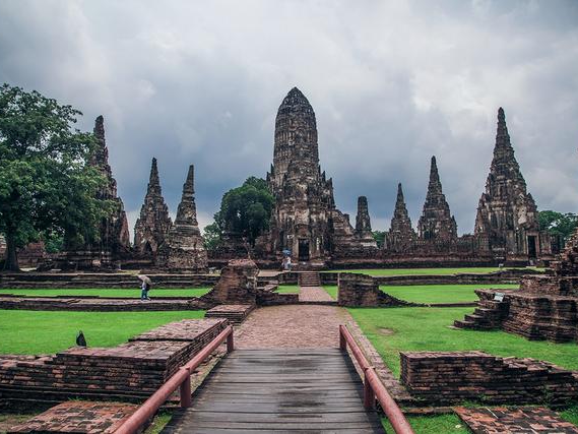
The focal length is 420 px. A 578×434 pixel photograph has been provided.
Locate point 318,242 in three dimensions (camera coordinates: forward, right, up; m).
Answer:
(30.84, 2.18, -1.89)

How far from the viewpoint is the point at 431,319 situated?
11823mm

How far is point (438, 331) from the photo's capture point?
9.92 metres

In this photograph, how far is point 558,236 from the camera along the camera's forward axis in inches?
1744

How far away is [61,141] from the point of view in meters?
25.9

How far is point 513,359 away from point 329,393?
280 centimetres

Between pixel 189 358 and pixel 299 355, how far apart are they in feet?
6.34

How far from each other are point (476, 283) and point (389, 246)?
1168 inches

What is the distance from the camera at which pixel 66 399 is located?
5.70m

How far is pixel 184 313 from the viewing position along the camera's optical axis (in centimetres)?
1297

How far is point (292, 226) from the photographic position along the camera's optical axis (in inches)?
1231

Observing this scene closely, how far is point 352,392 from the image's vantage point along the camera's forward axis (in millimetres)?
5505

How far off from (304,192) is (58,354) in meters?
26.3

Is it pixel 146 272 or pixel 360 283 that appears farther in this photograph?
pixel 146 272

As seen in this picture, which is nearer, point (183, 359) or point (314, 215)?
point (183, 359)

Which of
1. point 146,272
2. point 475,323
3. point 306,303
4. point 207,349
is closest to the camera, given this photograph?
point 207,349

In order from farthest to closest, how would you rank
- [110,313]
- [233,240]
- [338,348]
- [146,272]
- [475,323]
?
[233,240] → [146,272] → [110,313] → [475,323] → [338,348]

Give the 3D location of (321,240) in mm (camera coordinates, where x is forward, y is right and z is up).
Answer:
(31284, 2438, -1762)

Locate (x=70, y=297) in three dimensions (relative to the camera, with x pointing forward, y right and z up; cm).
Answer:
(1520, -809, -298)

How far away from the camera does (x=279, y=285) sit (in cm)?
2331

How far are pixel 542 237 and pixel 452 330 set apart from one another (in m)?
34.9

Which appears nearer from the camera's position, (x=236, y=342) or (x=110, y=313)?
(x=236, y=342)

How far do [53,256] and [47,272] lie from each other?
7.95 metres
